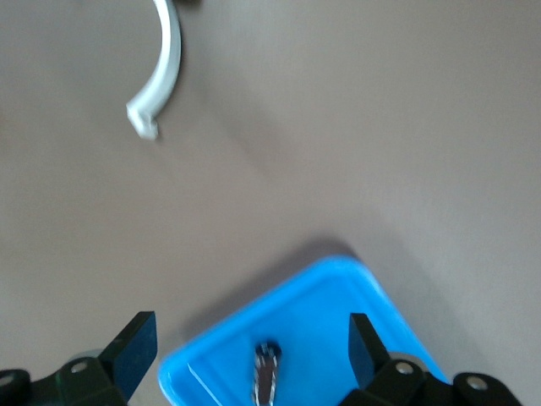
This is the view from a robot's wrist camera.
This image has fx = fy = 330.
Report the point-to-point distance between the tray near 338,296 and the point at 418,196.
Answer: Looks like 12.9 cm.
